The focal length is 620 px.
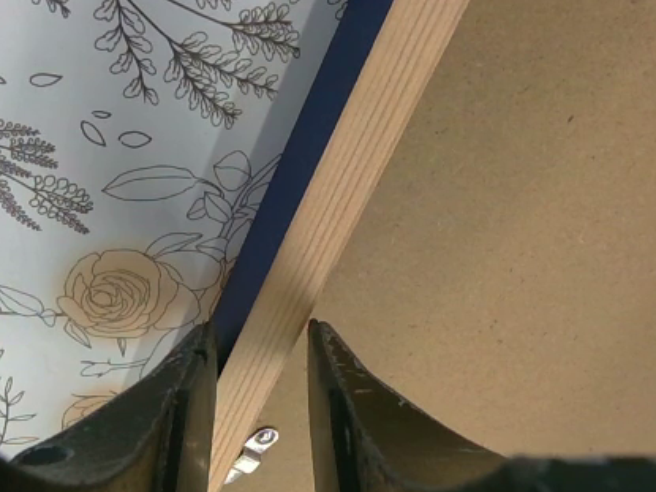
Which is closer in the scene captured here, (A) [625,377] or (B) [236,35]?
(B) [236,35]

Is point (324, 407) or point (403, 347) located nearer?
point (324, 407)

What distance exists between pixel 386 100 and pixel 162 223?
0.189 ft

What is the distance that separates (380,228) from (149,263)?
58mm

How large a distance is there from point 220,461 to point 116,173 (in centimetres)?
8.2

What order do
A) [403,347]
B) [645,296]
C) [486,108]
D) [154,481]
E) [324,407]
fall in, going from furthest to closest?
[645,296] > [403,347] > [486,108] > [324,407] > [154,481]

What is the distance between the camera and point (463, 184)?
161 mm

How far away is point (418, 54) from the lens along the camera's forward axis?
12.8 cm

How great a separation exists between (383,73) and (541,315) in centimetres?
10.3

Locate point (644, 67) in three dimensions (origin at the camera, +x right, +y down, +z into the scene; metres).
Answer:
(0.078, -0.044, 0.162)

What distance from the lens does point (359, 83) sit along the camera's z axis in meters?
0.127

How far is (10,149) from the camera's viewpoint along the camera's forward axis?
0.122 meters

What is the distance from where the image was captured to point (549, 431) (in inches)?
9.00

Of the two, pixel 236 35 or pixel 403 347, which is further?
pixel 403 347

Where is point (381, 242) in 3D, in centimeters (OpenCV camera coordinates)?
(1.3, -0.1, 16.1)

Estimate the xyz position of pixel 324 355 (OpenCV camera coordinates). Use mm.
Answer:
(-1, 21, 118)

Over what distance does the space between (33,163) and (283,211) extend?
0.055 m

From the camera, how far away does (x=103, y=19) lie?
0.117m

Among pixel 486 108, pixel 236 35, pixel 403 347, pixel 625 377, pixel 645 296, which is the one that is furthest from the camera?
pixel 625 377

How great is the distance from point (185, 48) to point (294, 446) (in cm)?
12.0

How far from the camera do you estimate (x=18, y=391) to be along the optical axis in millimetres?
150

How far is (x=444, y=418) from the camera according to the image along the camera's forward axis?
0.206 metres

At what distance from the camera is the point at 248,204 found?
0.148 meters
